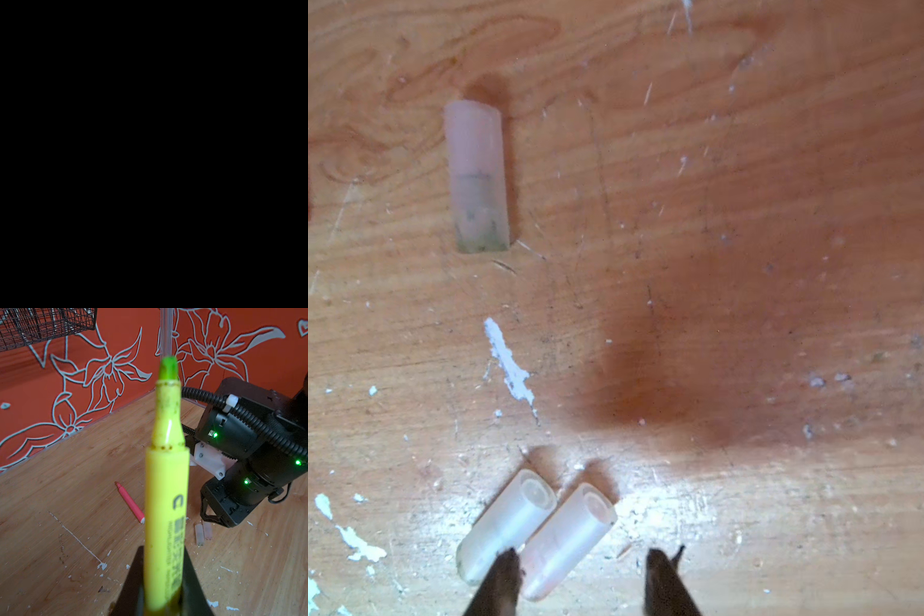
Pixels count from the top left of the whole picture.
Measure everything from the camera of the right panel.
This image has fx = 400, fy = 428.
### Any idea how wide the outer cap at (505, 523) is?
Approx. 1.6 cm

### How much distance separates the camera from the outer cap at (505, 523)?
Approx. 12.5 cm

